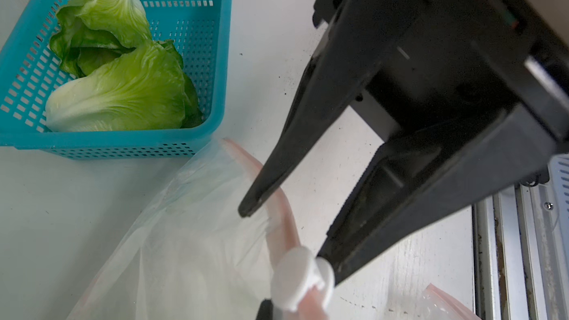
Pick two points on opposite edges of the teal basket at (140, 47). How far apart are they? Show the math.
Real size ~ 26.6 cm
Edges: (8, 39), (227, 53)
Size in the image = sqrt((227 - 8)**2 + (53 - 39)**2) = 219 px
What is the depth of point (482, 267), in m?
0.32
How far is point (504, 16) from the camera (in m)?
0.07
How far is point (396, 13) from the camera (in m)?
0.07
